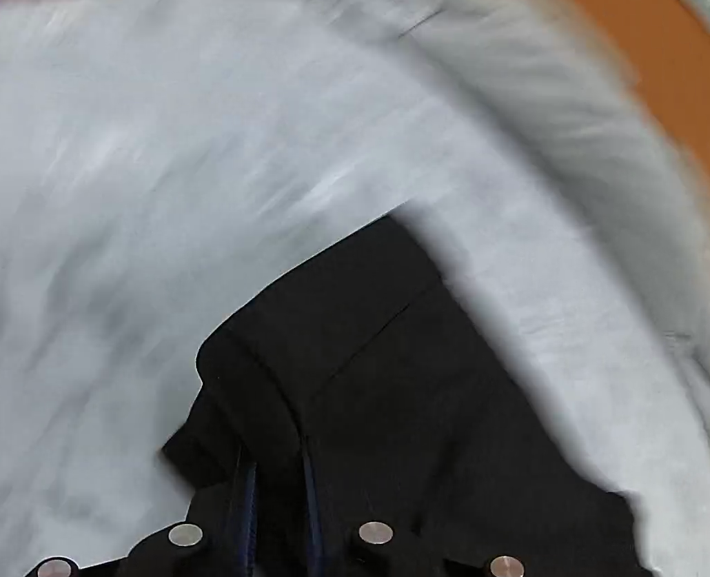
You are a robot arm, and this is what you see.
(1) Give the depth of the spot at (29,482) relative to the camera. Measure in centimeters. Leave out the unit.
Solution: 9.6
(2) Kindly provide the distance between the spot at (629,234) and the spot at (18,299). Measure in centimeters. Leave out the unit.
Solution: 96.7
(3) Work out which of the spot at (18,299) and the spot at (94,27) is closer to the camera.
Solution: spot at (18,299)
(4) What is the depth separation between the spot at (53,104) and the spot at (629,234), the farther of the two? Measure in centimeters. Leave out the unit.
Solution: 58.5
